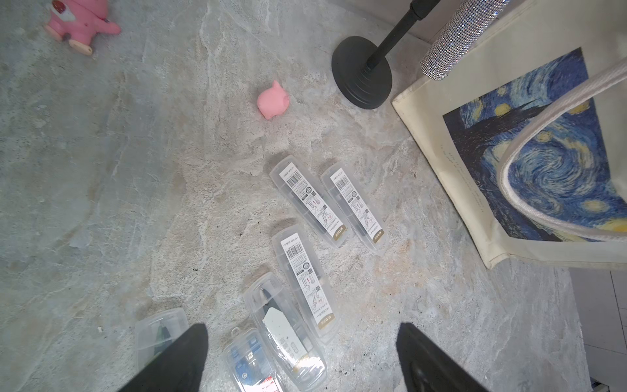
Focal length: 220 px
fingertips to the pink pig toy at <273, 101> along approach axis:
0.24 metres.
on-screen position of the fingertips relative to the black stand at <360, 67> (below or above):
Below.
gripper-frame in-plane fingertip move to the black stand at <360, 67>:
Right: 0.09 metres; up: 0.12 metres.
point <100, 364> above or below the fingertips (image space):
Below.
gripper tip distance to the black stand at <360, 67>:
0.37 metres.
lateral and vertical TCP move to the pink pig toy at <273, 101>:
Left: 0.04 metres; up: 0.07 metres.
